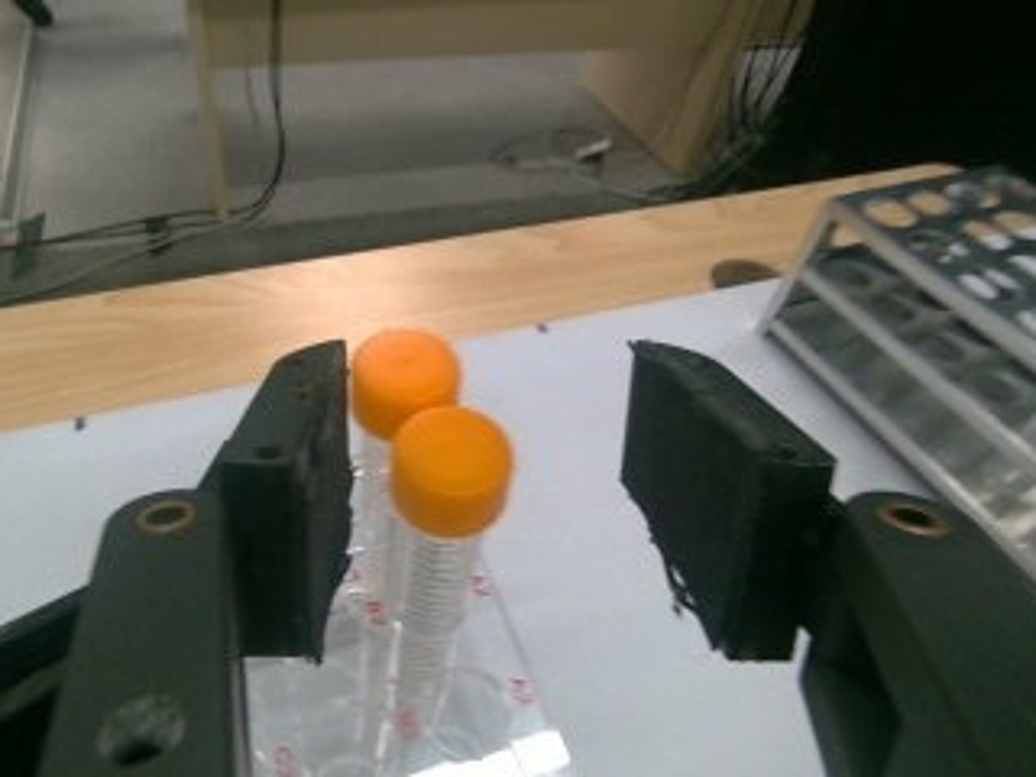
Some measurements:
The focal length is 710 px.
Farther one, the perforated metal tube rack at (x=934, y=312) or the orange cap at (x=454, y=451)?
The perforated metal tube rack.

Any idea how wide the orange cap at (x=454, y=451) is? Round it.
Roughly 2 centimeters.

